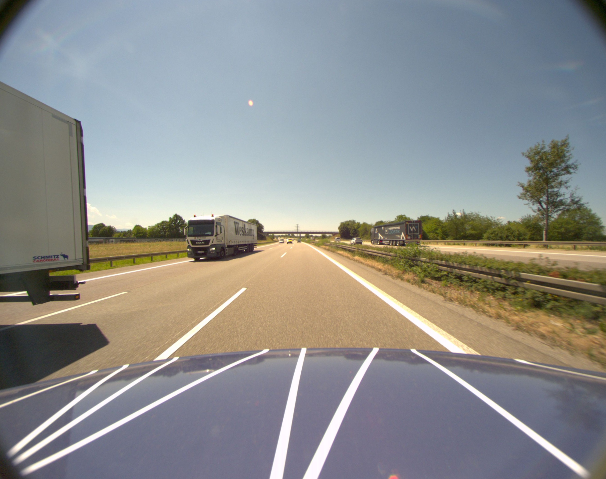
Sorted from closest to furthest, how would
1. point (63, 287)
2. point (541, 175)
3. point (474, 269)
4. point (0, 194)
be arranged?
point (0, 194)
point (63, 287)
point (474, 269)
point (541, 175)

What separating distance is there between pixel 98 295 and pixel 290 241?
6711 cm

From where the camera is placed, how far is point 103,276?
37.7ft

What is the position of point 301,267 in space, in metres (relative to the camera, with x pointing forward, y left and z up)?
(12.13, 0.17, -1.47)

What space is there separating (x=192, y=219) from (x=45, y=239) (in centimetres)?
1496

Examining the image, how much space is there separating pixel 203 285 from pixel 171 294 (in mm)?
1274

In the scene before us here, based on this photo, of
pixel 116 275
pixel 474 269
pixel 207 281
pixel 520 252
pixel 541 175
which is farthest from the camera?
pixel 541 175

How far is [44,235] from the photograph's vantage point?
3.70 m

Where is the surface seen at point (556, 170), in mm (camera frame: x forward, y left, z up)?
(21963, -26044, 7317)

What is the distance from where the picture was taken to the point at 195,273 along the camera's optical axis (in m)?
11.0

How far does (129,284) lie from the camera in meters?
8.73

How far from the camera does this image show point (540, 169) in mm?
22052

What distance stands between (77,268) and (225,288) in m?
3.97

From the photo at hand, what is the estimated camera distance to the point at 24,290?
451cm

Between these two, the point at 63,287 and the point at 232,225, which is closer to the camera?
the point at 63,287

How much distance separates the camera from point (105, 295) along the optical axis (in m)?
7.02

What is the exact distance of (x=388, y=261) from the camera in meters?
10.2

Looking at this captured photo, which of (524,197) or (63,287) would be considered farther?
(524,197)

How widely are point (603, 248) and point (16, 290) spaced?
3248 centimetres

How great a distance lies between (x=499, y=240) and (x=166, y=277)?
35.2 m

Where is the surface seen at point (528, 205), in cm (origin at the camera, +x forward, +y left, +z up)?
(2329, -2449, 397)

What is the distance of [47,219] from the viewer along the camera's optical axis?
374cm

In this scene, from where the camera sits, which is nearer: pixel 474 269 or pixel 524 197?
pixel 474 269
